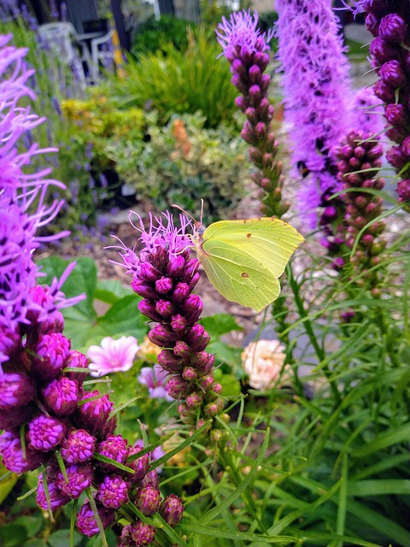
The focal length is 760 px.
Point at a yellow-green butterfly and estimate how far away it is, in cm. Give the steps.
Location: (246, 257)
Opposite edges: (196, 253), (288, 261)
Size in the image = √((288 − 196)² + (261 − 253)²) = 92 px
True size ≈ 3.0 cm
Depth = focal length × true size ÷ size in the image = 760 × 3.0 ÷ 92 = 24.8 cm
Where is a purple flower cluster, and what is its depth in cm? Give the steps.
Location: (175, 316)
Opposite edges: (151, 219), (201, 422)
Size in the image = √((201 − 151)² + (422 − 219)²) = 209 px
True size ≈ 5.6 cm
Depth = focal length × true size ÷ size in the image = 760 × 5.6 ÷ 209 = 20.4 cm
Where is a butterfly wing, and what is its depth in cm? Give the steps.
Location: (257, 240)
Opposite edges: (205, 230), (295, 248)
Size in the image = √((295 − 205)² + (248 − 230)²) = 92 px
True size ≈ 3.0 cm
Depth = focal length × true size ÷ size in the image = 760 × 3.0 ÷ 92 = 24.8 cm
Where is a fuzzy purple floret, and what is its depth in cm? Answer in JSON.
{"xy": [45, 432], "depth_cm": 16.9}
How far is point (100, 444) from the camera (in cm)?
17.9
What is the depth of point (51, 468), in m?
0.179
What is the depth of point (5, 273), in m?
0.164
